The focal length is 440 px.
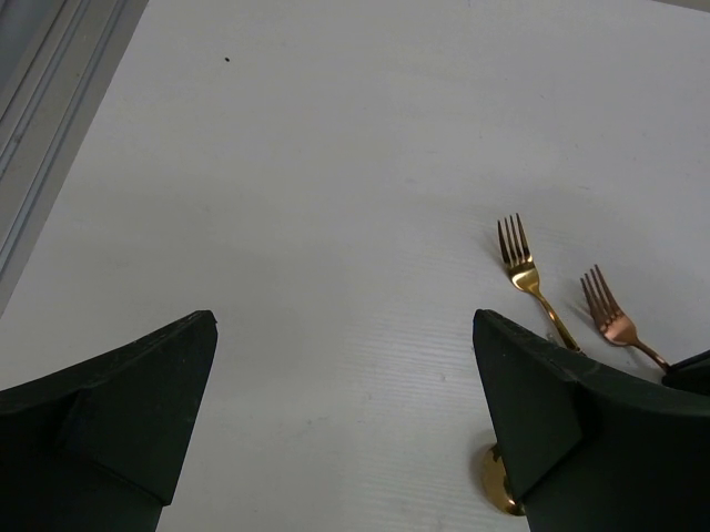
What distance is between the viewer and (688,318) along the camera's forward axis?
32.5 cm

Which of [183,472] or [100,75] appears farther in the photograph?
[100,75]

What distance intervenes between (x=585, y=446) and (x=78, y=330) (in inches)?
11.24

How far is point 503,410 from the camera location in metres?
0.121

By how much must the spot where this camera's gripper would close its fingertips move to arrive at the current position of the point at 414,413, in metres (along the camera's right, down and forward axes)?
(0.041, 0.073, 0.123)

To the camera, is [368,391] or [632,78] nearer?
[368,391]

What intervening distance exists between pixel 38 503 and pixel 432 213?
0.296m

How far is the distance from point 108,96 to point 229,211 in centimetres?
14.1

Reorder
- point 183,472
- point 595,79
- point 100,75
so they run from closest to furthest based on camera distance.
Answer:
point 183,472
point 100,75
point 595,79

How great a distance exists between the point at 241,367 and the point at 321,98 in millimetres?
229

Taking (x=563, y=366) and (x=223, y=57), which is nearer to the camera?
(x=563, y=366)

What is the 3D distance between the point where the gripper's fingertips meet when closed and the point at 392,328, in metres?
0.148

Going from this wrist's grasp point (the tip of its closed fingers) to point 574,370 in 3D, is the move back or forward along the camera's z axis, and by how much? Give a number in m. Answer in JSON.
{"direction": "back", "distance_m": 0.060}

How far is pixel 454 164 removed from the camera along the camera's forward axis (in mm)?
353

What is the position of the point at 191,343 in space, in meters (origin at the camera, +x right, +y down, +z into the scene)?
(-0.050, 0.021, 0.130)

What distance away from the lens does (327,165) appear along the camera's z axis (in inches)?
13.27

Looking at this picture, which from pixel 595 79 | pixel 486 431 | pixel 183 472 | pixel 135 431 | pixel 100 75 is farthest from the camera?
pixel 595 79

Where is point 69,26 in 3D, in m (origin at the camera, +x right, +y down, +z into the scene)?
(-0.258, -0.220, 0.384)

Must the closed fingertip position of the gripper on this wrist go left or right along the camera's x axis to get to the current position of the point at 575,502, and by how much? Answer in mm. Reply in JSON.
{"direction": "right", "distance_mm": 47}

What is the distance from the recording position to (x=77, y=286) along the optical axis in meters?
0.276

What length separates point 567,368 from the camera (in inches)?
3.54

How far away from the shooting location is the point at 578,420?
79 millimetres

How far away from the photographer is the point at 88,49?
37.4 cm

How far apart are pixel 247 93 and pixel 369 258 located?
0.175 meters

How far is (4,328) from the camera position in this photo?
261 mm

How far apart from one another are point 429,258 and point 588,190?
0.523ft

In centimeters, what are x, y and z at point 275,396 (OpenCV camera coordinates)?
(-5.1, 7.6, 26.6)
